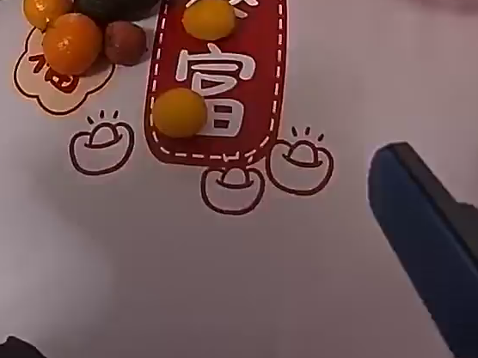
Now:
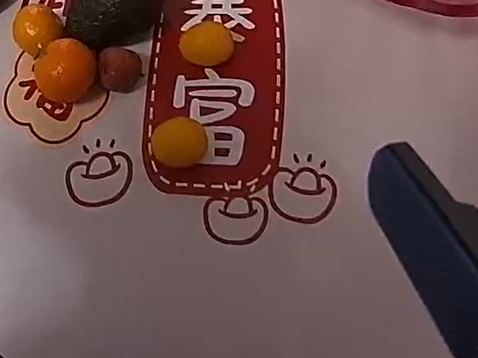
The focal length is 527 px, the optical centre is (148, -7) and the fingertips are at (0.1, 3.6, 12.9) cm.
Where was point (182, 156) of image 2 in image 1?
[182, 127]
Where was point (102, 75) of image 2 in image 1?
[108, 48]
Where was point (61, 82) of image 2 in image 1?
[67, 55]
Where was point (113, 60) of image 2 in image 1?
[119, 34]
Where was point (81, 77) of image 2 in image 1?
[87, 50]
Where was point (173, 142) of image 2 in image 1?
[173, 112]
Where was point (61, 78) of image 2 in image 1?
[67, 51]
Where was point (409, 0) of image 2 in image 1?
out of view
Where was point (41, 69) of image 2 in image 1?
[49, 43]
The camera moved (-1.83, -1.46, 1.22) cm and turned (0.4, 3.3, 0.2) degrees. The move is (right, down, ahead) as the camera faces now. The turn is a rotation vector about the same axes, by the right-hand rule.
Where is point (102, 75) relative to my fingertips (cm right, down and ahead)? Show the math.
Same point in image 1: (108, 48)
Lens distortion: small
Without the rotation = (108, 48) rotated by (-0.4, -3.3, -0.2) degrees = (77, 52)
Shift in x = 77 - 102 = -25 px
Pixels from centre = 77 - 148 = -71 px
Depth = (focal length * move right - pixels from centre * move ahead) / shift = (527 * (-1.83) - (-71) * 1.22) / (-25) = (-964.41 - (-86.62)) / (-25) = -877.79 / (-25) = 35.1 cm
Right of the camera = (x - centre x) * depth / focal length = (102 - 148) * 35.1 / 527 = -3.1 cm
Down from the camera = (y - centre y) * depth / focal length = (75 - (-7)) * 35.1 / 527 = 5.5 cm
From the fingertips = (right, down, depth) - fingertips = (-3.1, 5.5, 35.1) - (0.1, 3.6, 12.9) = (-3.2, 1.9, 22.2) cm
Between the fingers? no
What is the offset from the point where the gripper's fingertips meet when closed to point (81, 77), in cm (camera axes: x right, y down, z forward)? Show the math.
Same point in image 1: (87, 50)
Lens distortion: small
Without the rotation = (87, 50) rotated by (-0.4, -3.3, -0.2) degrees = (56, 54)
Shift in x = 56 - 81 = -25 px
Pixels from centre = 56 - 148 = -92 px
Depth = (focal length * move right - pixels from centre * move ahead) / shift = (527 * (-1.83) - (-92) * 1.22) / (-25) = (-964.41 - (-112.24)) / (-25) = -852.17 / (-25) = 34.1 cm
Right of the camera ~ -4.4 cm
Down from the camera ~ 5.6 cm
From the fingertips = (right, down, depth) - fingertips = (-4.4, 5.6, 34.1) - (0.1, 3.6, 12.9) = (-4.5, 2.0, 21.2) cm
Between the fingers? no
